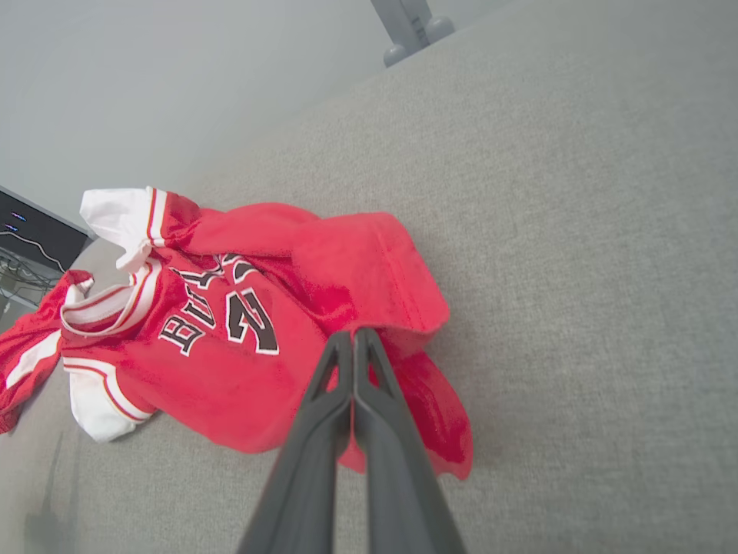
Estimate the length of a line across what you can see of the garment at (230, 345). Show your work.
Actual span ≈ 15.3 cm
Edge pixels: (221, 443), (244, 207)
Span in the image = √((244 - 221)² + (443 - 207)²) = 237 px
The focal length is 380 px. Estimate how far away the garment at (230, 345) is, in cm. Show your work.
Distance = focal length · actual span / span in the image = 380 · 15.3 / 237 = 24.5 cm
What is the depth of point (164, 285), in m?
0.32
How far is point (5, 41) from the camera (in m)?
0.56
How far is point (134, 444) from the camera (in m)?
0.30
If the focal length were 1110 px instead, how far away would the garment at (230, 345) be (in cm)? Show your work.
Distance = focal length · actual span / span in the image = 1110 · 15.3 / 237 = 71.7 cm
